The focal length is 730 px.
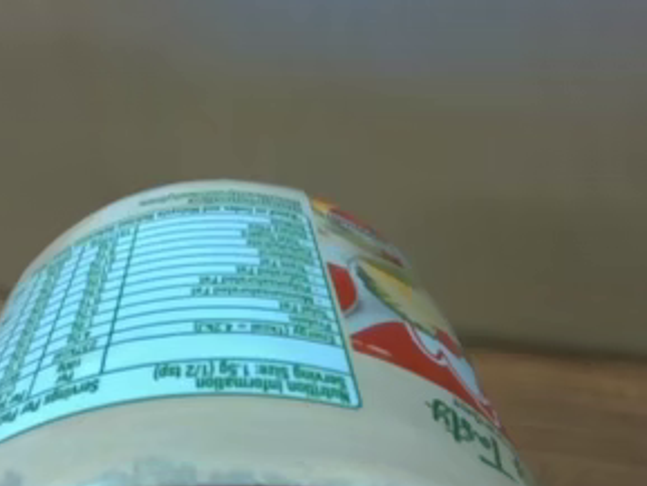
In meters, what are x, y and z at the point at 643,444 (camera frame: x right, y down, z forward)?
(0.113, 0.072, 0.275)

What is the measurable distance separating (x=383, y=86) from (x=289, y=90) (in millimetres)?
26

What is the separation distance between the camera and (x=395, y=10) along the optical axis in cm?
18.1

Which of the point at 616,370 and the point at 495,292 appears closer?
the point at 495,292

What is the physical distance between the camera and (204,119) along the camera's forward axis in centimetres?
21.5

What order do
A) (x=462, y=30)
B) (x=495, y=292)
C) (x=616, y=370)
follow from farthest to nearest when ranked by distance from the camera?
(x=616, y=370), (x=495, y=292), (x=462, y=30)

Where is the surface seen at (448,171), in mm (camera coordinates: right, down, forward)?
(36, -21, 224)

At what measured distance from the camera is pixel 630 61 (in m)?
0.19

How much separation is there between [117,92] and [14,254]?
0.363 feet

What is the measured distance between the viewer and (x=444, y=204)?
0.775ft

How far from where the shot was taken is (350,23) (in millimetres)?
185

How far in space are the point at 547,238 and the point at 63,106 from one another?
0.16m

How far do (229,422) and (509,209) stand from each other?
0.19 meters

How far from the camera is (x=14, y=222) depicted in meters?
0.27

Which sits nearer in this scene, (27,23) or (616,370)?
(27,23)

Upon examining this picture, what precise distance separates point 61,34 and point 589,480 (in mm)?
229

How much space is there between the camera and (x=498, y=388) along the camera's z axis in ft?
0.94

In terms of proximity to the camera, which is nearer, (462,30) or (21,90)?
(462,30)

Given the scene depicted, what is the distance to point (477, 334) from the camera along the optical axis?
0.30 metres

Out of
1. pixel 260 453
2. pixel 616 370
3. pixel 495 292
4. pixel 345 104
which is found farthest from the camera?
pixel 616 370

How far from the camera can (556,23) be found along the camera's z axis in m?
0.18

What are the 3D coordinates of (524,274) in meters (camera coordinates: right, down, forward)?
(0.068, 0.011, 0.261)

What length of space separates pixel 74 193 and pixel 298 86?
97mm
